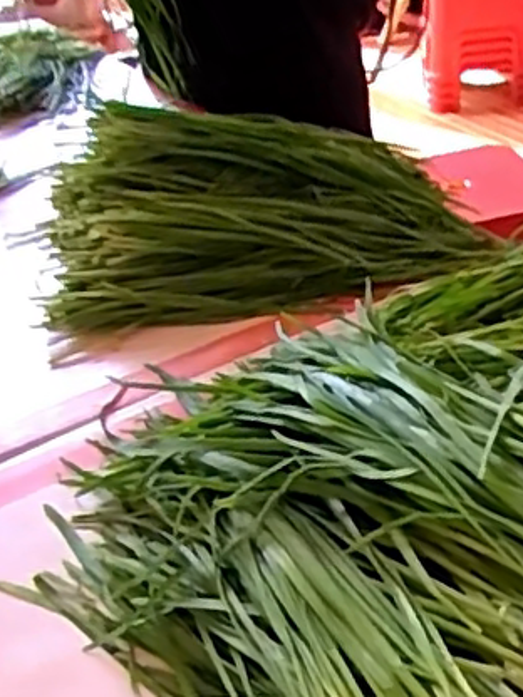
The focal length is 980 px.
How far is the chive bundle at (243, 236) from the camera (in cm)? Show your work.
Opposite edges: (46, 299), (499, 247)
True size ≈ 35.2 cm
Size in the image = √((499 - 46)² + (299 - 247)²) = 456 px
Depth = focal length · true size / size in the image = 980 · 35.2 / 456 = 75.6 cm
